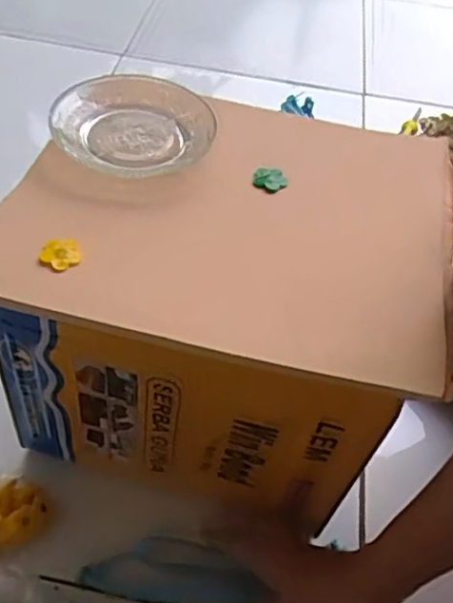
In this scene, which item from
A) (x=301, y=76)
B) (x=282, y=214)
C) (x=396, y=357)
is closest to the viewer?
(x=396, y=357)

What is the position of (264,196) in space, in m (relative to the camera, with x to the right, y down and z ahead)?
(0.025, -0.071, 0.415)

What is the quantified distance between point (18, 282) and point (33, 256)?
0.079 ft

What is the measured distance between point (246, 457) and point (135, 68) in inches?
30.08

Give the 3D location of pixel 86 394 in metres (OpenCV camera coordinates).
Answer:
(-0.097, 0.064, 0.422)

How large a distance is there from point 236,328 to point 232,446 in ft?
0.41

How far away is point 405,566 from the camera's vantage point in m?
0.36

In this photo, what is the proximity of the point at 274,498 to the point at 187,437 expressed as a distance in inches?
3.53

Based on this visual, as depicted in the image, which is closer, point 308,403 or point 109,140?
point 308,403

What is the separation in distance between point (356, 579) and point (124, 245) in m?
0.24

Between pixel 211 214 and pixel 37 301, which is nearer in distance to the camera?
pixel 37 301

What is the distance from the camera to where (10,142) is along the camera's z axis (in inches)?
48.59

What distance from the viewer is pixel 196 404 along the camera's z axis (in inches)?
15.47

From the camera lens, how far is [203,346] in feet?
1.08

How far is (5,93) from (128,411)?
0.88 m

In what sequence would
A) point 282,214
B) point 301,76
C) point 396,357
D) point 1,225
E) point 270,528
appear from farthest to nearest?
1. point 301,76
2. point 270,528
3. point 282,214
4. point 1,225
5. point 396,357

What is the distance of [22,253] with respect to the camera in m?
0.35

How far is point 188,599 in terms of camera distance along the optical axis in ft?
1.56

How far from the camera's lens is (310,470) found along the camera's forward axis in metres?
0.42

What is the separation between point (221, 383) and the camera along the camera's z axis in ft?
1.19

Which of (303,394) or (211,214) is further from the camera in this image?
(211,214)

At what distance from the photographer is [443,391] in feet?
1.06

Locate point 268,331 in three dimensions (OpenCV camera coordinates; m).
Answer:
(0.023, 0.016, 0.339)
